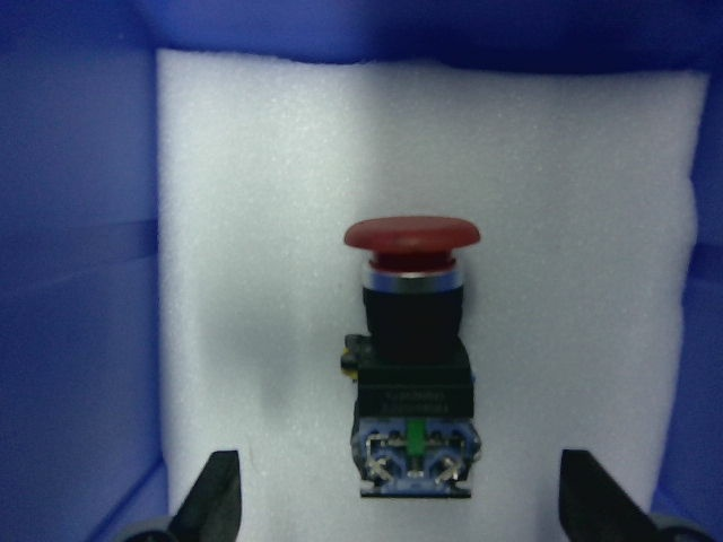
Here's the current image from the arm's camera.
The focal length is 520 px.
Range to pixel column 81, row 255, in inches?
5.3

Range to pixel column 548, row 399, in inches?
6.9

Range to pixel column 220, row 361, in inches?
7.1

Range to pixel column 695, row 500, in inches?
6.2

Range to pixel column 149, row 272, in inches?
6.7

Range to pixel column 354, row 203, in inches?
6.7

